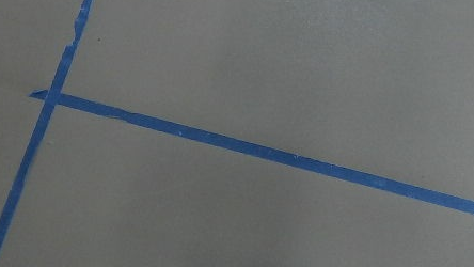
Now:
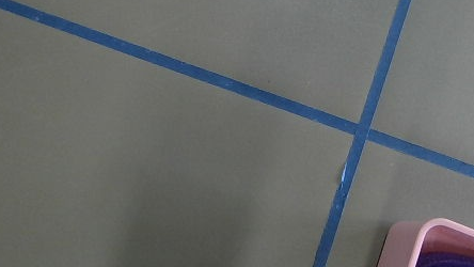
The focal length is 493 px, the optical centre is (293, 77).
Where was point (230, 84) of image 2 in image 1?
[383, 184]
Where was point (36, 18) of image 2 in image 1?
[179, 133]
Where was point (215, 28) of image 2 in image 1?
[359, 125]
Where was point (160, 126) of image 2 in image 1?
[319, 235]
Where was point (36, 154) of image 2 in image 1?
out of view
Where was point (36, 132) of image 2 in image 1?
[195, 254]
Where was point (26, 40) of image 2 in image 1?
[171, 156]
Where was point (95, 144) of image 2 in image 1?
[256, 260]
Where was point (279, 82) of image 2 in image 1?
[433, 177]
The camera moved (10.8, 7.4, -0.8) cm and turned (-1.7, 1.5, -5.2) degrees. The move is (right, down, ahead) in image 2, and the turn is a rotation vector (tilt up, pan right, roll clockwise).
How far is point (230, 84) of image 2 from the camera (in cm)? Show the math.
In image 1: (383, 184)
Lens distortion: small
Without the rotation = (383, 184) rotated by (1.7, -1.5, 5.2) degrees = (360, 175)
Shift in x = 360 − 230 = 130 px
Pixels from centre = 360 − 293 = 67 px
Depth = (focal length × move right − pixels from centre × move ahead) ÷ shift = (493 × 10.8 − 67 × (-0.8)) ÷ 130 = (5324.4 − (-53.6)) ÷ 130 = 5378 ÷ 130 = 41.4 cm
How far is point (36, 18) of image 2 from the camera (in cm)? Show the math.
In image 1: (179, 133)
Lens distortion: small
Without the rotation = (179, 133) rotated by (1.7, -1.5, 5.2) degrees = (162, 107)
Shift in x = 162 − 36 = 126 px
Pixels from centre = 162 − 293 = -131 px
Depth = (focal length × move right − pixels from centre × move ahead) ÷ shift = (493 × 10.8 − (-131) × (-0.8)) ÷ 126 = (5324.4 − 104.8) ÷ 126 = 5219.6 ÷ 126 = 41.4 cm
